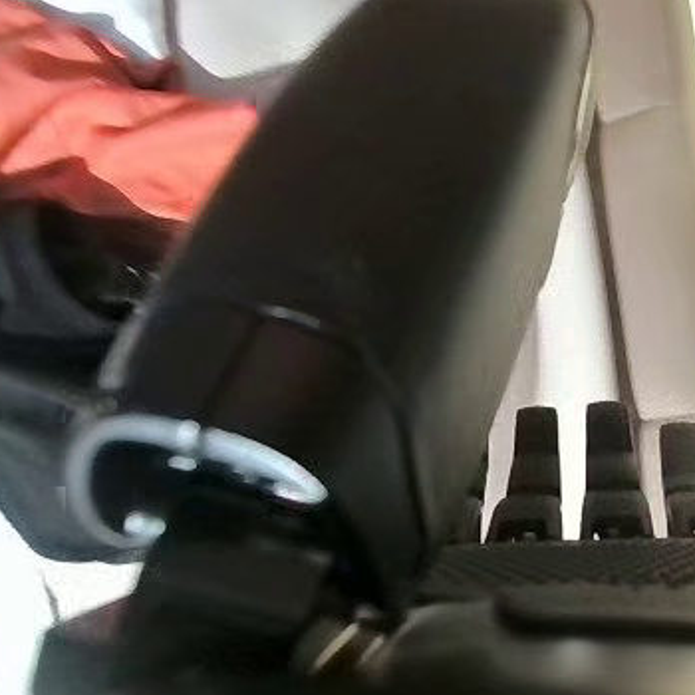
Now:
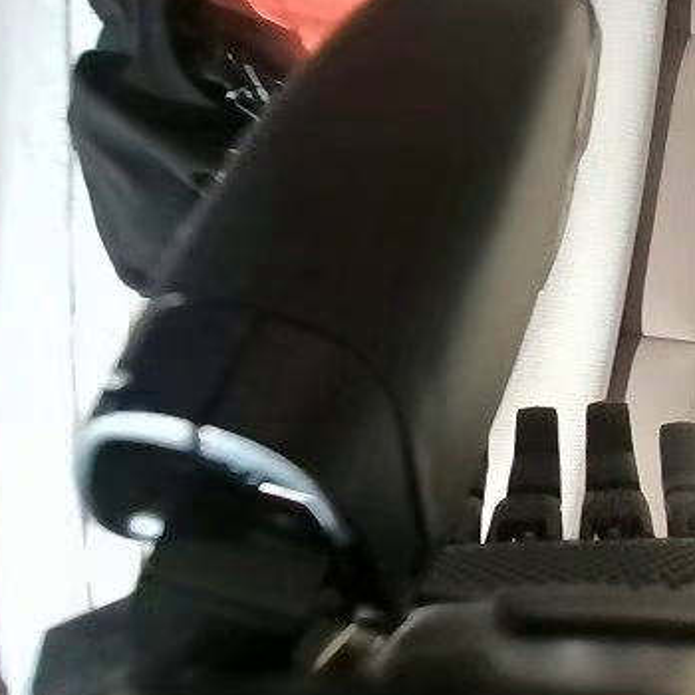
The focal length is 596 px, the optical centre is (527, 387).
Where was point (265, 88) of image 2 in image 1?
hidden
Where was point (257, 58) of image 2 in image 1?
[157, 254]
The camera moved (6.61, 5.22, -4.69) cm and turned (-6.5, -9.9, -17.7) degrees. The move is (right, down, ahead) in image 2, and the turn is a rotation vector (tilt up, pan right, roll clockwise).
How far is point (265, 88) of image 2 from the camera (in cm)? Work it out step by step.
In image 1: hidden, so can't triangulate
Depth ≈ 37.6 cm
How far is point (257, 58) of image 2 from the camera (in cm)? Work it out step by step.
In image 1: (157, 254)
Lens distortion: small
Without the rotation = (157, 254) rotated by (6.5, 9.9, 17.7) degrees = (338, 107)
Shift in x = 338 − 257 = 81 px
Pixels from centre = 338 − 527 = -189 px
Depth = (focal length × move right − pixels from centre × move ahead) ÷ shift = (596 × 6.61 − (-189) × (-4.69)) ÷ 81 = (3939.56 − 886.41) ÷ 81 = 3053.15 ÷ 81 = 37.7 cm
